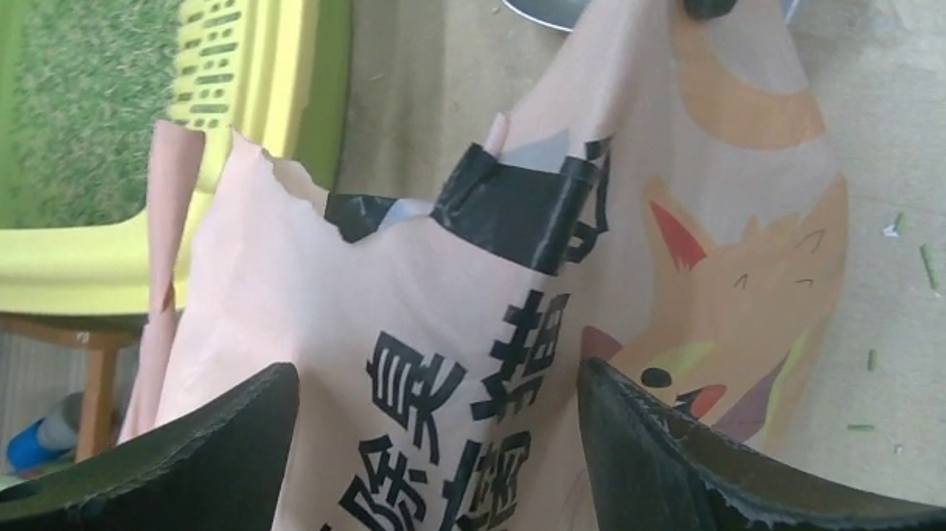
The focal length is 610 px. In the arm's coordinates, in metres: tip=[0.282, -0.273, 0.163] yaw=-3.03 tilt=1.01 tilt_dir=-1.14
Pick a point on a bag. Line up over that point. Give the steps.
Bag: pixel (645, 221)
Spot straight below the gripper: (435, 375)
Error right in the image ≈ 0.050 m
Error up in the image ≈ 0.035 m
Image right, in the arm's axes = (cos(yaw), sin(yaw)) = (cos(-3.03), sin(-3.03)) = (-0.994, -0.111)
Image up, in the arm's axes = (-sin(yaw), cos(yaw)) = (0.111, -0.994)
Move = error right * image right + error up * image up = 0.050 * (-0.994, -0.111) + 0.035 * (0.111, -0.994) = (-0.046, -0.040) m
Target = tip + move = (0.282, -0.273) + (-0.046, -0.040) = (0.236, -0.313) m
Distance to move = sqrt((-0.046)^2 + (-0.040)^2) = 0.061 m
Lined up before moving (within 0.02 m)? 0.061 >= 0.02, so no
